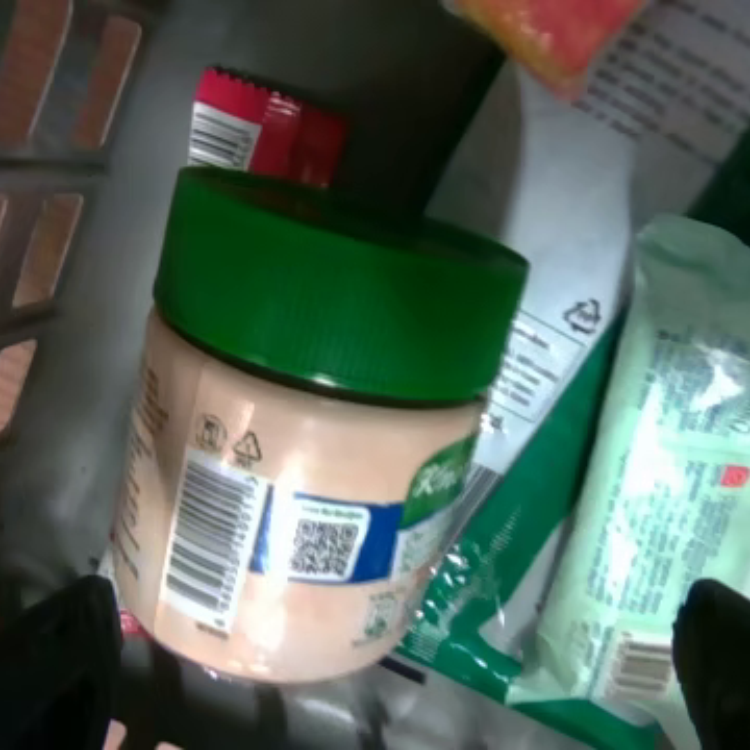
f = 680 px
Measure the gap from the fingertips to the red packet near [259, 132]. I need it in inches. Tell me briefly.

The straight-line distance between the gripper tips and the red packet near [259, 132] is 4.2 in.

